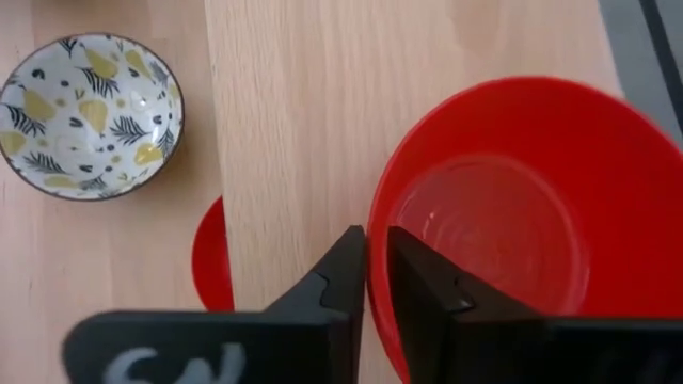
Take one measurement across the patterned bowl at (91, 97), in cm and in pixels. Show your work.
Real span ≈ 12.0 cm
Edges: (91, 34), (91, 199)
Span in pixels = 199 − 34 = 165 px
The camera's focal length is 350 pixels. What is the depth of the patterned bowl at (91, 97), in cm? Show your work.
Depth = focal length × real span / span in pixels = 350 × 12.0 / 165 = 25.5 cm
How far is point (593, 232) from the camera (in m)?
0.138
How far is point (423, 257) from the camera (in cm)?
8.2
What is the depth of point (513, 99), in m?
0.119
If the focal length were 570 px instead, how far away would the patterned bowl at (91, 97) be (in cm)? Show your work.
Depth = focal length × real span / span in pixels = 570 × 12.0 / 165 = 41.5 cm
